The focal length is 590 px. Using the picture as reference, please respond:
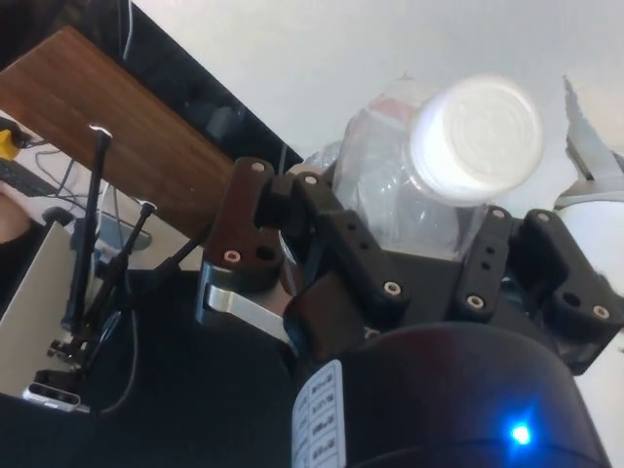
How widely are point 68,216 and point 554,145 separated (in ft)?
4.38

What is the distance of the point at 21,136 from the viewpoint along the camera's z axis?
119.6cm

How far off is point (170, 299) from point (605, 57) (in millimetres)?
1332

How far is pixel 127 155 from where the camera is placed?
43.12 inches

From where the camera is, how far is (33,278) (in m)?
1.25

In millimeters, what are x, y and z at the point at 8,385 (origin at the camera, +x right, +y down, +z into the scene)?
(-651, 300, 1276)

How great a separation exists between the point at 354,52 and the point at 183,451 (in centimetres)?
115.6

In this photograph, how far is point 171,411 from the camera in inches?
59.05

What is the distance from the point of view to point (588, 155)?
62.7 centimetres

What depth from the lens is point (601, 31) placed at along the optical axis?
0.49m

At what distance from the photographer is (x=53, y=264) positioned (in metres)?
1.29

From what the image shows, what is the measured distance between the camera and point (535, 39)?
51.7 centimetres

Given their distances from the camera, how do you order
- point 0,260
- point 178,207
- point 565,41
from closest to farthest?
point 565,41 < point 178,207 < point 0,260

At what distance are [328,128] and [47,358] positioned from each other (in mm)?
635

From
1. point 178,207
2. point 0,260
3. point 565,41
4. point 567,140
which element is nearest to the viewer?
point 565,41

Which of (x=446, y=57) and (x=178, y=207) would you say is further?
(x=178, y=207)

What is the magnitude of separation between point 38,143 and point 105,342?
1.550ft

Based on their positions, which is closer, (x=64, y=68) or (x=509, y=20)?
(x=509, y=20)

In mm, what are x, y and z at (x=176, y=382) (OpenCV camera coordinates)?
(-350, 353, 1524)

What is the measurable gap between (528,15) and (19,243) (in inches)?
66.96

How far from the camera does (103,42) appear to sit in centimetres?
83.6

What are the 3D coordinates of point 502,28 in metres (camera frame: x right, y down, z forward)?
(0.164, -0.187, 0.518)

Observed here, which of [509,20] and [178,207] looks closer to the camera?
[509,20]
